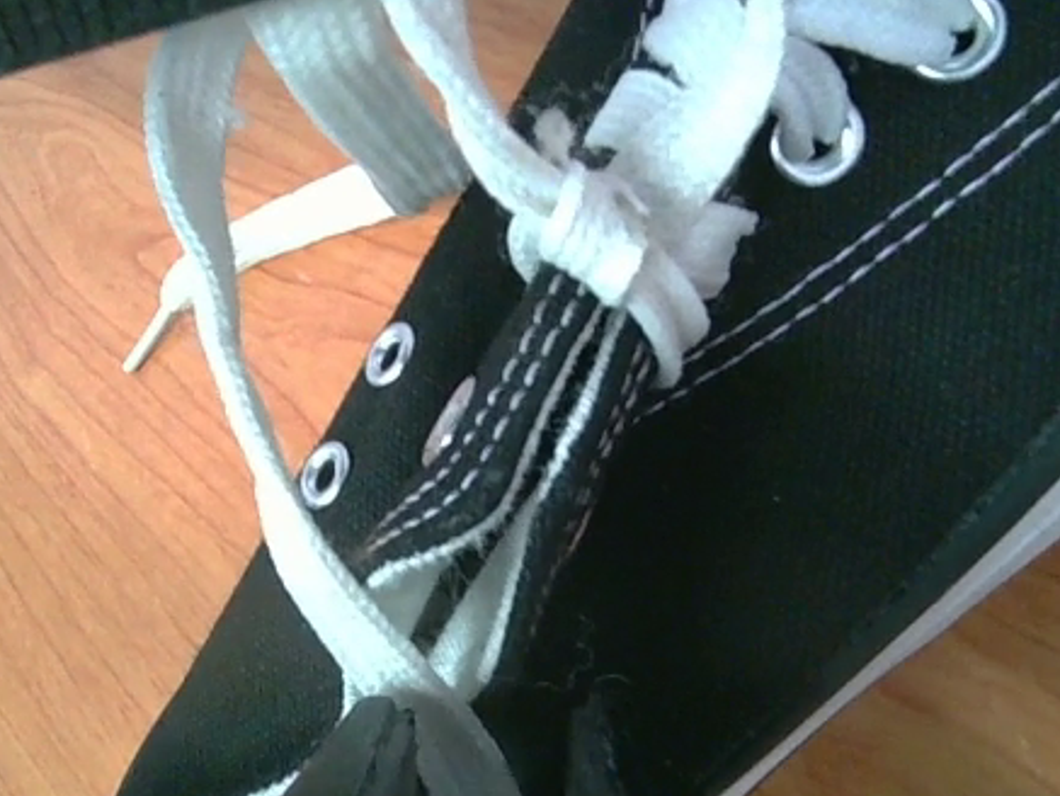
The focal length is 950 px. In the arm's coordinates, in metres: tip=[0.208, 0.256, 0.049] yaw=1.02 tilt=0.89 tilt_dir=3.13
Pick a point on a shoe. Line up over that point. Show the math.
Shoe: at (685, 452)
Where the gripper would land: (489, 745)
Error right in the image ~ 0.018 m
Error up in the image ~ 0.031 m
Image right, in the arm's axes = (cos(yaw), sin(yaw)) = (cos(1.02), sin(1.02)) = (0.523, 0.852)
Image up, in the arm's axes = (-sin(yaw), cos(yaw)) = (-0.852, 0.523)
Move = error right * image right + error up * image up = 0.018 * (0.523, 0.852) + 0.031 * (-0.852, 0.523) = (-0.017, 0.032) m
Target = tip + move = (0.208, 0.256) + (-0.017, 0.032) = (0.191, 0.288) m
Length of the move = sqrt((-0.017)**2 + 0.032**2) = 0.036 m
Lined up to begin with (within 0.02 m)? 0.036 >= 0.02, so no
